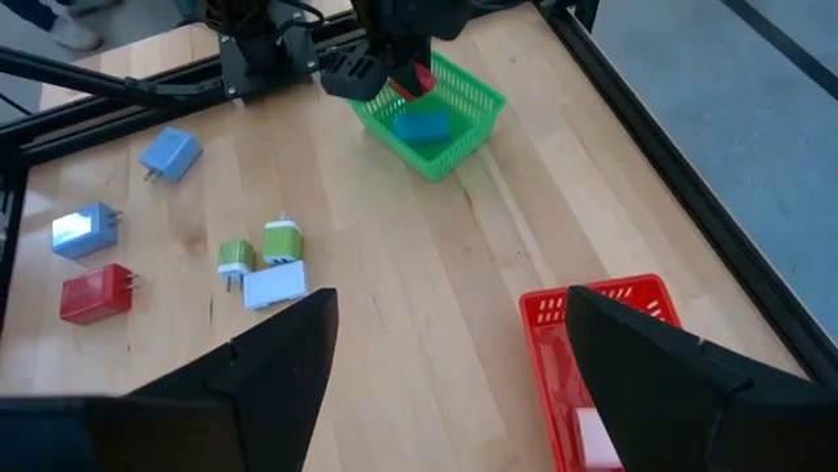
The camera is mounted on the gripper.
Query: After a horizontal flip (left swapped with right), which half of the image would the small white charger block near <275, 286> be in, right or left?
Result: right
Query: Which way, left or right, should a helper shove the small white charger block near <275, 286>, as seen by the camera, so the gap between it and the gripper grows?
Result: left
